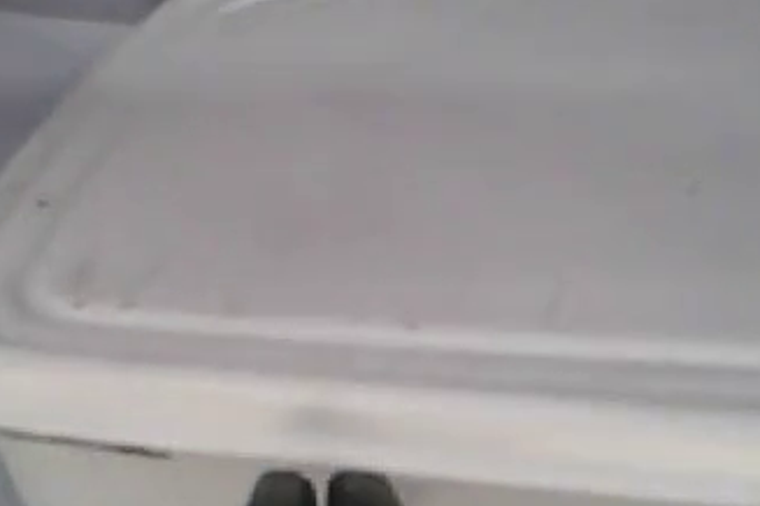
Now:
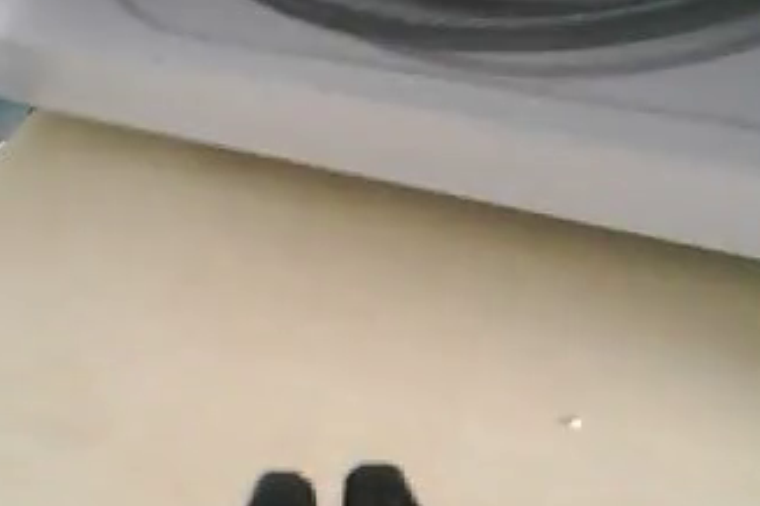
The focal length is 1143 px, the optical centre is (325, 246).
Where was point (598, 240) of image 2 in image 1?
out of view
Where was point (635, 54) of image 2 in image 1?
out of view
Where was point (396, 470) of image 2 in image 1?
moved
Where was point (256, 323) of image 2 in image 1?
out of view
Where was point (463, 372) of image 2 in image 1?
out of view
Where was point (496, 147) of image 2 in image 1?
out of view
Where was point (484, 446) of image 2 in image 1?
out of view
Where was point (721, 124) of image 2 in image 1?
out of view
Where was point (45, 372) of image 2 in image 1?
out of view
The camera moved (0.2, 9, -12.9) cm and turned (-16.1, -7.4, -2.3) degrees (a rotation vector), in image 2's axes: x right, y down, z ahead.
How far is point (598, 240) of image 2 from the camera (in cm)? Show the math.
Match in image 1: out of view, so can't triangulate
Estimated depth: about 30.7 cm
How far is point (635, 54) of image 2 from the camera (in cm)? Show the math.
Match in image 1: out of view, so can't triangulate
Estimated depth: about 28.0 cm
